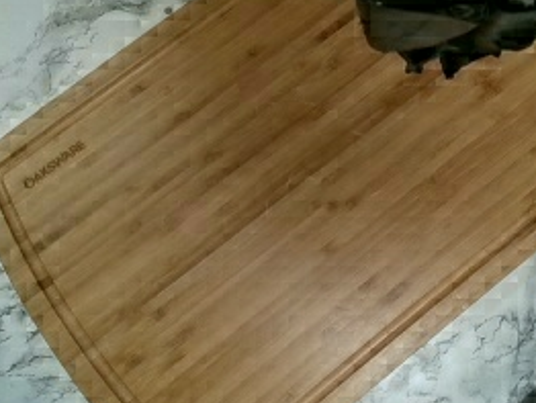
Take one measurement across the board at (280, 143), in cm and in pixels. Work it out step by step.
Actual size ~ 29.4 cm
Opposite edges: (182, 10), (427, 340)
Size in the image = sqrt((427 - 182)**2 + (340 - 10)**2) = 411 px
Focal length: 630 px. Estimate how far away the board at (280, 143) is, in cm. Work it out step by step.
Distance from the camera = focal length * actual size / size in the image = 630 * 29.4 / 411 = 45.1 cm
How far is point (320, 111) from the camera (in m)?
0.448
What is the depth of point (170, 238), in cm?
43.4
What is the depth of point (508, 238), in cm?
43.0
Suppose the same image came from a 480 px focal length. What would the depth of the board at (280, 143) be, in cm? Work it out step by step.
Distance from the camera = focal length * actual size / size in the image = 480 * 29.4 / 411 = 34.3 cm
